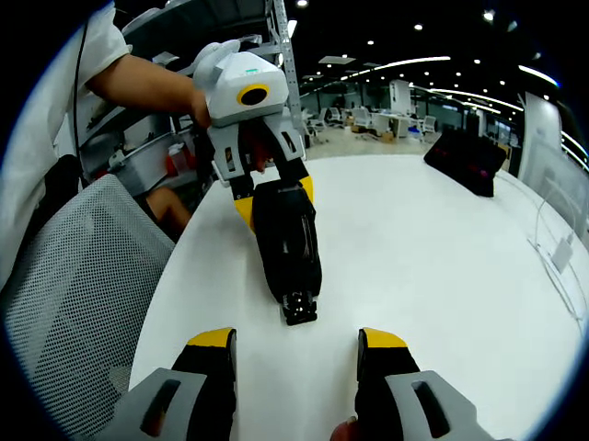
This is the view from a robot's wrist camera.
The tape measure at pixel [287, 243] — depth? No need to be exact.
It's about 136 mm away.
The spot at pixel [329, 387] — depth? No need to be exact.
It's about 98 mm away.
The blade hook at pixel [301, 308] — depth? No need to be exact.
It's about 142 mm away.
